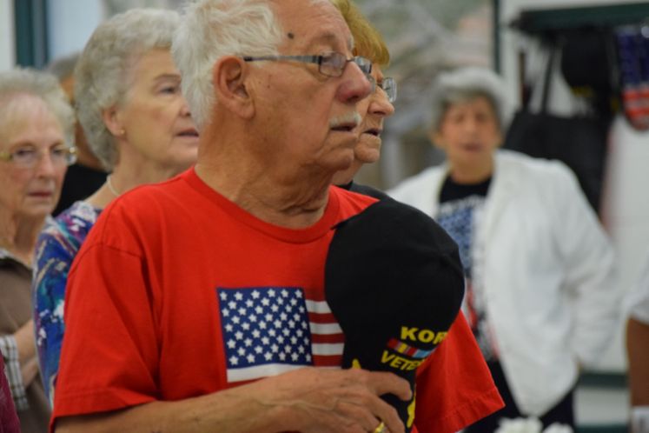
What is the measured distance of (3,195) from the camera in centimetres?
526

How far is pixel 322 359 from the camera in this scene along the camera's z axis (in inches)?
125

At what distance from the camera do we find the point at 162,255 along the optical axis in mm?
3079

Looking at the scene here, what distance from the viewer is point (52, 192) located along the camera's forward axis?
526 centimetres

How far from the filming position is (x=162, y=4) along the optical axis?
36.0ft

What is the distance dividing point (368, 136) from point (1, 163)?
168 cm

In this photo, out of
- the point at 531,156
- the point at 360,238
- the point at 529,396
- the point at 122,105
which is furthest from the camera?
the point at 531,156

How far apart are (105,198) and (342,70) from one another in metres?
1.45

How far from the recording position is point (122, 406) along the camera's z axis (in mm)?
2942

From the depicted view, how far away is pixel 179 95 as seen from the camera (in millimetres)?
4523

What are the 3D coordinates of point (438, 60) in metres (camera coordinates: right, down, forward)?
(0.67, -0.92, 12.01)

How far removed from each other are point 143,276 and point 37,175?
218cm

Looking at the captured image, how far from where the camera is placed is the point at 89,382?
295cm

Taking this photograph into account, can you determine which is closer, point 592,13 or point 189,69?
point 189,69

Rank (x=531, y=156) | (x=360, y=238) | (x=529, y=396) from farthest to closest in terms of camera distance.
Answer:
(x=531, y=156) > (x=529, y=396) > (x=360, y=238)

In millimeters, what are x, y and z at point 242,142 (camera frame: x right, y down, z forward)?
(-129, -118, 3228)

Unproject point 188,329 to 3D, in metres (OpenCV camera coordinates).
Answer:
(-0.20, 0.17, 3.03)

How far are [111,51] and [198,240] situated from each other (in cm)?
150

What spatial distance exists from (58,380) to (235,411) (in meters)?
0.28

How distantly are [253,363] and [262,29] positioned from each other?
516 mm

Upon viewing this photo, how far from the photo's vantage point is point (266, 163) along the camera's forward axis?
321 centimetres

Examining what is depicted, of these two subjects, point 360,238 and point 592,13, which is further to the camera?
point 592,13
